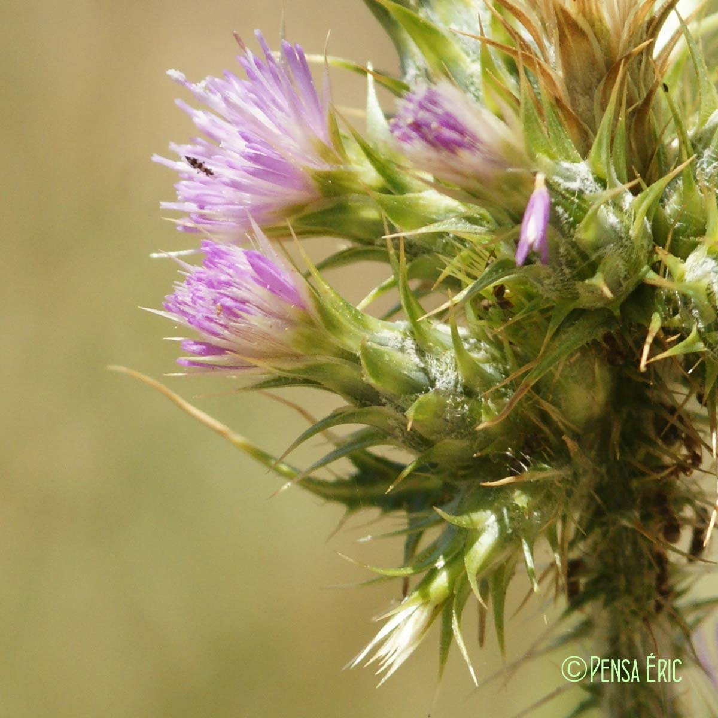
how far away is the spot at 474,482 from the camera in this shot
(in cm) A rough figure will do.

10 centimeters

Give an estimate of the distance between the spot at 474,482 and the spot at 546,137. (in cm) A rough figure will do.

3 centimeters

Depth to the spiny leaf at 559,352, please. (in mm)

91 millimeters

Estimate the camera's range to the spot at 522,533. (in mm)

96 millimeters

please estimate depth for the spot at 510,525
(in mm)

96 millimeters

